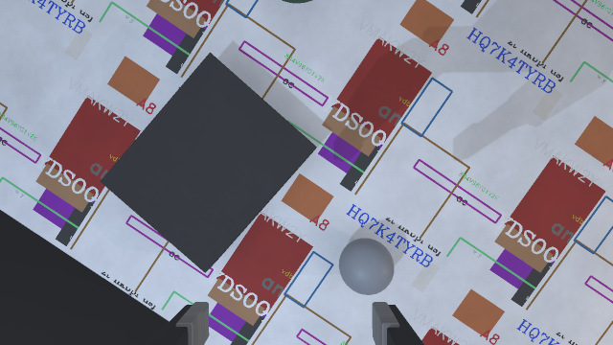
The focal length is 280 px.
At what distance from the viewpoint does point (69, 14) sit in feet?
0.991

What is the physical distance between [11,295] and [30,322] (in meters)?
0.077

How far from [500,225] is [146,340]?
76.7cm

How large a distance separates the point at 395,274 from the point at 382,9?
0.946 feet

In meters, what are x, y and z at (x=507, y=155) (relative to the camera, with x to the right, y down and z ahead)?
(0.218, -0.018, 0.302)

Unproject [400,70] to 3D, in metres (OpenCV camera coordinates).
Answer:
(0.102, -0.110, 0.300)

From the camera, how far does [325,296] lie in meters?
0.310

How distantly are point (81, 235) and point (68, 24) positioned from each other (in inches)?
9.10

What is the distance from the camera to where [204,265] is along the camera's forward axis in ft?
0.897

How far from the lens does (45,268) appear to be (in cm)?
66.7

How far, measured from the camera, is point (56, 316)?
0.584 m

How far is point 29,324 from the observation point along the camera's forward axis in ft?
1.773

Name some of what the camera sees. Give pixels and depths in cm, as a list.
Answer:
- box (208, 163): 27.0 cm
- ball (366, 266): 25.5 cm

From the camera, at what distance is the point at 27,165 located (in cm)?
30.9

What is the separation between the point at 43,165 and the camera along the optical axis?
30.9cm
